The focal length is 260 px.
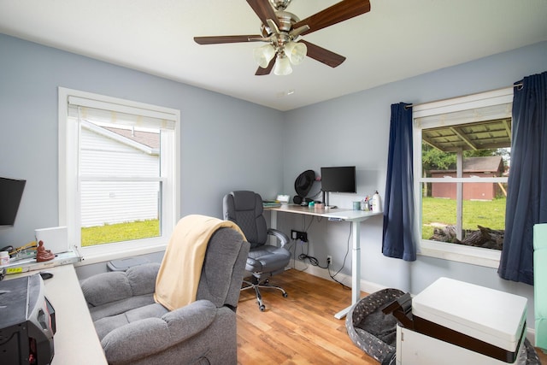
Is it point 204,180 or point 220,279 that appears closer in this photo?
point 220,279

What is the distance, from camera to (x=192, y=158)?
3.02 meters

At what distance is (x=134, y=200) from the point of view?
108 inches

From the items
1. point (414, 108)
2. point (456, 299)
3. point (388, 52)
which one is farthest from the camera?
point (414, 108)

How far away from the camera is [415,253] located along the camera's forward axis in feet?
8.67

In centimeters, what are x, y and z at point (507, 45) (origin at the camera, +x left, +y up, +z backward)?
(-189, 111, -210)

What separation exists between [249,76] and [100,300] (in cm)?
232

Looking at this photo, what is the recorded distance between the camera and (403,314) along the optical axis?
4.08 feet

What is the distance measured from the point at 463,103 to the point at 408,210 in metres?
1.13

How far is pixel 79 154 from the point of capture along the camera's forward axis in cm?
236

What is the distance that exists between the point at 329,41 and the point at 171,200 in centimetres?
222

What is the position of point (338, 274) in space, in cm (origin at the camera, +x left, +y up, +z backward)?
(-83, -119, -334)

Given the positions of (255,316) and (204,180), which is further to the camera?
(204,180)

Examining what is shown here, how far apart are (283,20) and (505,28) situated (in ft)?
5.62

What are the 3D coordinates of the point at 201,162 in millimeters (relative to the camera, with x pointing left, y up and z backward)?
(860, 234, -3096)

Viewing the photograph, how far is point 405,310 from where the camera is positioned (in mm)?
1304

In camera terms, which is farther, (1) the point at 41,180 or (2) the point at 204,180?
(2) the point at 204,180

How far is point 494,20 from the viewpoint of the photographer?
1.77 m

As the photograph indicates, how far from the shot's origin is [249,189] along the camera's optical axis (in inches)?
143

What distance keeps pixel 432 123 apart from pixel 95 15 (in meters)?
3.01

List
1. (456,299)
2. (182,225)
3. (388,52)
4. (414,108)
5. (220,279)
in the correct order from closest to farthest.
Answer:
(456,299) → (220,279) → (182,225) → (388,52) → (414,108)

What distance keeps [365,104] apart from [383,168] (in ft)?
2.64

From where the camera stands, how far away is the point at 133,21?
180cm
